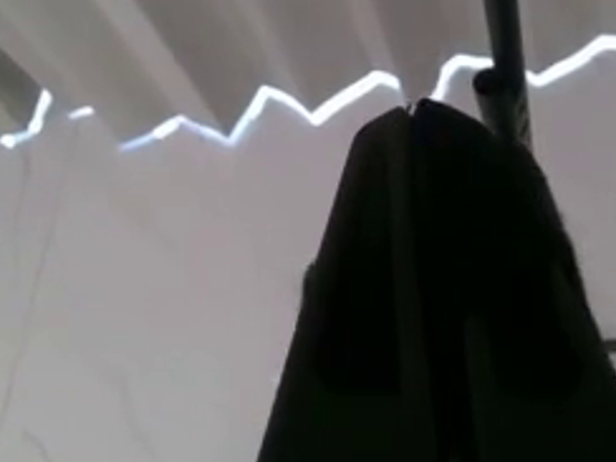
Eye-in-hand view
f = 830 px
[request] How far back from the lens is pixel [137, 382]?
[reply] 1.34 m.
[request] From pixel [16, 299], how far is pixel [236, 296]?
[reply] 0.41 m.
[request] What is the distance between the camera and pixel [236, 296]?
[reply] 1.35 m.
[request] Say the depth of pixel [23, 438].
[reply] 1.36 m.
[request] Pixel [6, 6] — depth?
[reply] 1.32 m.
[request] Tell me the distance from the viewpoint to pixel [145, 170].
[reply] 1.49 m.
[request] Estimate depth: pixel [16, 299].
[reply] 1.47 m.
